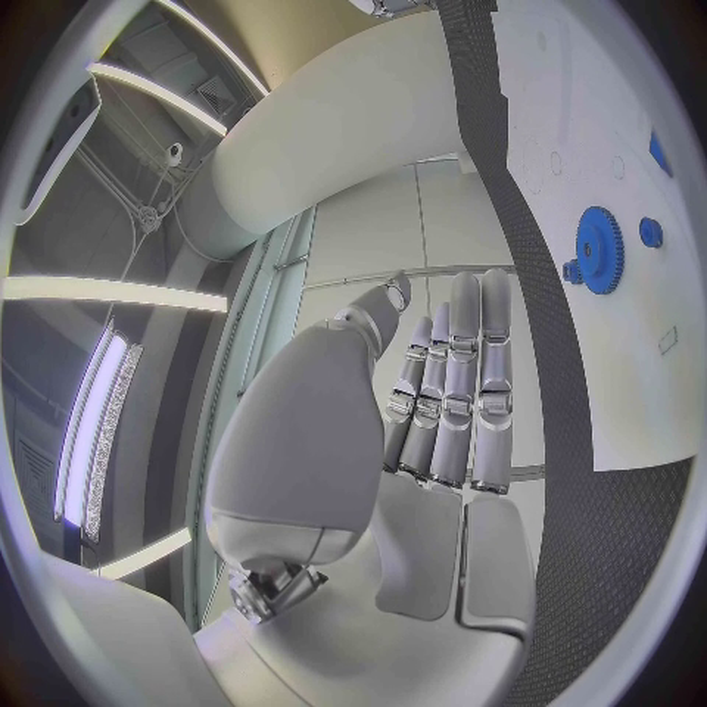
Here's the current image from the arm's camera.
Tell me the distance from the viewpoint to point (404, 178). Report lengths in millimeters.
Around 1485mm
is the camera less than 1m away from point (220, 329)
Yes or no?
No
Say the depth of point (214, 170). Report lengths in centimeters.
Around 108.9cm
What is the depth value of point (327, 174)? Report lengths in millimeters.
Around 1204mm
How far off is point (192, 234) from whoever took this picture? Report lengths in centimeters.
Around 151.2cm
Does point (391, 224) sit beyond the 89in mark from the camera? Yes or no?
No
